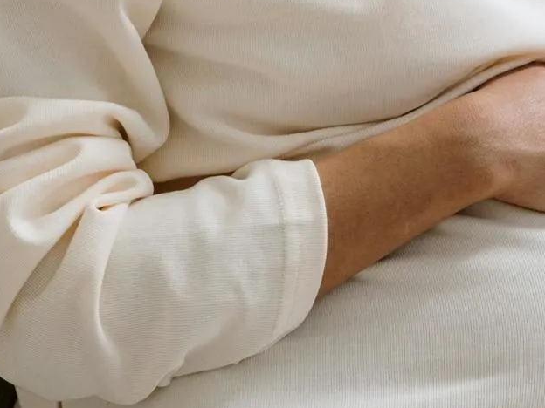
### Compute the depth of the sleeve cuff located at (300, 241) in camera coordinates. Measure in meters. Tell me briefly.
The estimated depth of the sleeve cuff located at (300, 241) from the camera is 1.213 m.

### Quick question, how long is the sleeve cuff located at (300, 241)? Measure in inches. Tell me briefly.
Taking its longest dimension, the sleeve cuff located at (300, 241) measures about 4.3 in.

